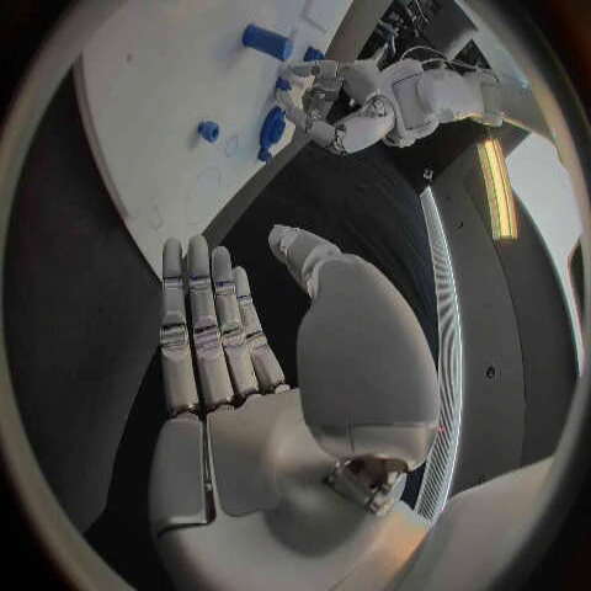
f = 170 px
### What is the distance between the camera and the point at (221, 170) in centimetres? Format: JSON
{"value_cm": 18.0}

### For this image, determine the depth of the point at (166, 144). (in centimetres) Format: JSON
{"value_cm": 8.4}

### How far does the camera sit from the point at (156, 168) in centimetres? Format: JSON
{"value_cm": 8.8}

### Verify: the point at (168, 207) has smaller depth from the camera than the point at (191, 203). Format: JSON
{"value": true}

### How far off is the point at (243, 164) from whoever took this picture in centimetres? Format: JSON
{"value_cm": 22.5}

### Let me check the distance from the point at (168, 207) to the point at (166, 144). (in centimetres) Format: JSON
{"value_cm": 5.4}

